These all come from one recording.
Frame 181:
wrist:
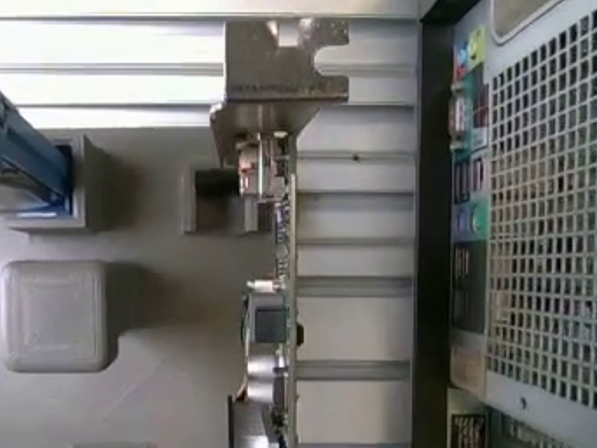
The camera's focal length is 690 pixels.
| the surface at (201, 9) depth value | 329 millimeters. |
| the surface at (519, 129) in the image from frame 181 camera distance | 260 millimeters. |
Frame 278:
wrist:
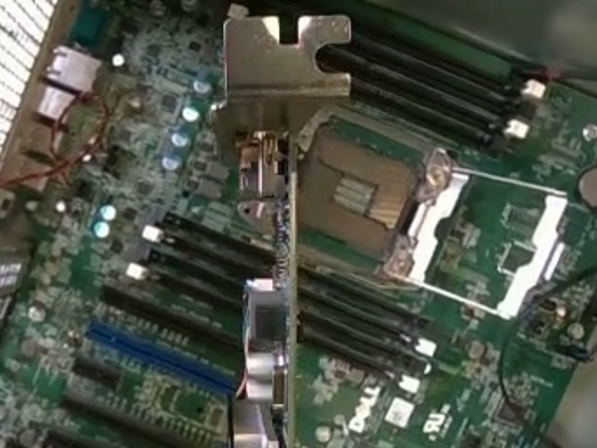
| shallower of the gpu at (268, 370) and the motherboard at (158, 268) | The gpu. |
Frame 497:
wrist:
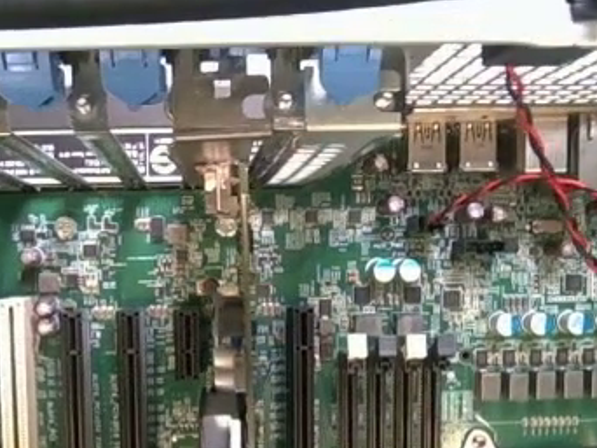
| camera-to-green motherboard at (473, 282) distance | 263 millimeters. |
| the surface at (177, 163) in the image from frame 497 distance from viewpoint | 189 millimeters. |
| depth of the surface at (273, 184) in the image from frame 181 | 152 millimeters. |
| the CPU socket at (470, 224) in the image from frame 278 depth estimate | 366 millimeters. |
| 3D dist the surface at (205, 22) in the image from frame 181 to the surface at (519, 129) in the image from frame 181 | 152 millimeters. |
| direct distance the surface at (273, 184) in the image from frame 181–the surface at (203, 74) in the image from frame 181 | 189 millimeters. |
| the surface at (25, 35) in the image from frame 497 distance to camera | 96 millimeters. |
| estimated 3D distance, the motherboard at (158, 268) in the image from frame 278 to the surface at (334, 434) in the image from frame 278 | 127 millimeters. |
